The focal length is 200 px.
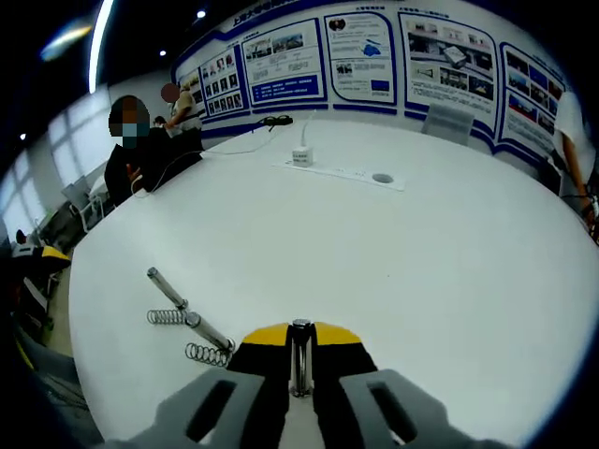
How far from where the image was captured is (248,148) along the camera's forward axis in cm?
59.7

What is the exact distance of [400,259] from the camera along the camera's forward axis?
196 mm

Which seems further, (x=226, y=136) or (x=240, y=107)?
(x=226, y=136)

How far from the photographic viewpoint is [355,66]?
4.621 feet

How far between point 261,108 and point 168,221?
2677 millimetres

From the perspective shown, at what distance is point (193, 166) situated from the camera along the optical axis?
55.8cm

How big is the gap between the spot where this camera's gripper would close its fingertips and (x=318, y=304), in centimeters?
4.5

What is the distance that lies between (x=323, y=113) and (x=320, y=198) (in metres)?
2.134

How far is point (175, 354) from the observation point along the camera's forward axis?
0.129m

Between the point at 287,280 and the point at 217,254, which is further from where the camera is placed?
the point at 217,254

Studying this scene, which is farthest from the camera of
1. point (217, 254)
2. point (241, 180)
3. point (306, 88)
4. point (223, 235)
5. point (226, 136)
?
point (226, 136)

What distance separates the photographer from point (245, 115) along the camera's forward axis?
256.3 cm

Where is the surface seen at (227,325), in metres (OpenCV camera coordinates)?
(-0.069, 0.087, 0.157)

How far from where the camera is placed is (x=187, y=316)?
4.12 inches

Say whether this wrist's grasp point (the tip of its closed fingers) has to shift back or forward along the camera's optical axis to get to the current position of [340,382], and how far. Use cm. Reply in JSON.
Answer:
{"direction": "back", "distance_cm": 7.4}

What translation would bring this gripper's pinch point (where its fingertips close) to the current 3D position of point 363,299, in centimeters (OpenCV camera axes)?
(5.1, 0.1, 4.1)

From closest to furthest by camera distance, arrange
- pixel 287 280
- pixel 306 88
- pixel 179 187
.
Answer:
pixel 287 280, pixel 179 187, pixel 306 88

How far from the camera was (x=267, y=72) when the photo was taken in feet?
6.212

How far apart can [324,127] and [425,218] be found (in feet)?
2.162

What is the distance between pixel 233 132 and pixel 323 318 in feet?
11.523

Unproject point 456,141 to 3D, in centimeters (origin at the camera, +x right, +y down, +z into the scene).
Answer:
(110.6, -64.7, 99.0)

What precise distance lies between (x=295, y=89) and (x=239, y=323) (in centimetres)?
250.8

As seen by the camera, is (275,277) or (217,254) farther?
(217,254)

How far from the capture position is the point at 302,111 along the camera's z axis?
2094mm

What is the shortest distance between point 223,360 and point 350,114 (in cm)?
225.3

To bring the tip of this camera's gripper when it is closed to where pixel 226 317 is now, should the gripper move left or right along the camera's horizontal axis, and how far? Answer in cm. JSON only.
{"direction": "left", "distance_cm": 7.7}

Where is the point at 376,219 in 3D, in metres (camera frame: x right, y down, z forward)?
(0.099, -0.016, 0.252)
